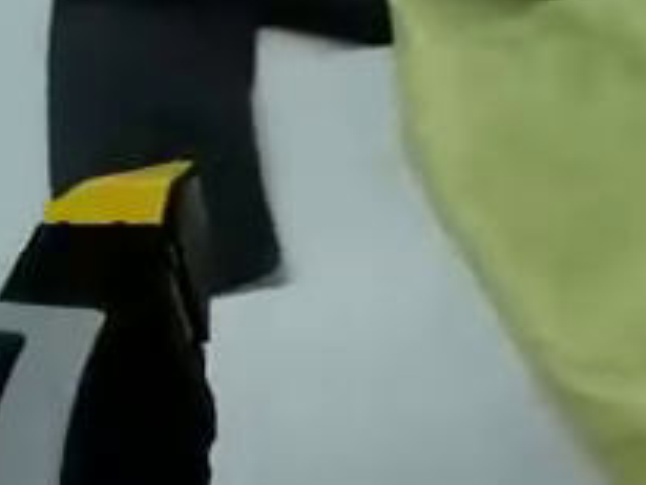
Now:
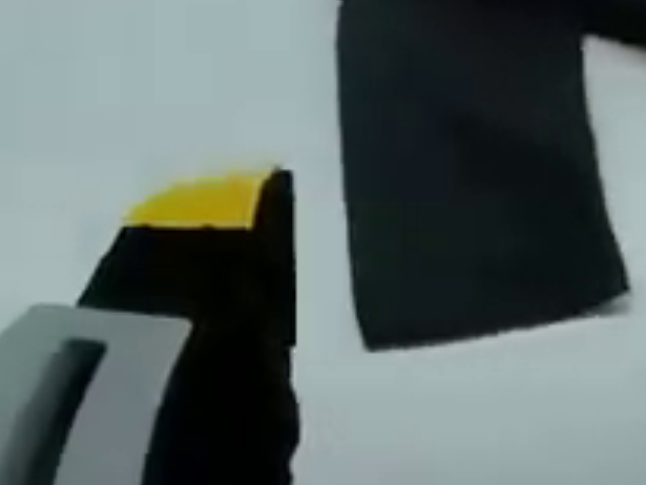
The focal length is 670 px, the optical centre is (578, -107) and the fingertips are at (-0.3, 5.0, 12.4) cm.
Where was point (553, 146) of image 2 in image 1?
[224, 135]
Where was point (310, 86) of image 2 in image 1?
[23, 99]
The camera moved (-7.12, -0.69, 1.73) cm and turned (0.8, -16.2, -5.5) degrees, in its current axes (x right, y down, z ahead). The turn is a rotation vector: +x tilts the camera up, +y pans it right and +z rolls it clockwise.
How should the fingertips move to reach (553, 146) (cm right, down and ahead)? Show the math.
Match in image 1: (224, 135)
Lens distortion: too large to triangulate
Depth by eye ≈ 24.1 cm
Right of the camera ≈ -1.0 cm
Down from the camera ≈ 9.6 cm
Offset = (right, down, depth) - fingertips = (-1.0, 9.6, 24.1) - (-0.3, 5.0, 12.4) = (-0.7, 4.6, 11.7) cm
Between the fingers? no
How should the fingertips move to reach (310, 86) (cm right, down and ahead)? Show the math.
Match in image 1: (23, 99)
Lens distortion: too large to triangulate
Depth by eye ≈ 24.9 cm
Right of the camera ≈ -10.9 cm
Down from the camera ≈ 7.9 cm
Offset = (right, down, depth) - fingertips = (-10.9, 7.9, 24.9) - (-0.3, 5.0, 12.4) = (-10.6, 2.9, 12.5) cm
Between the fingers? no
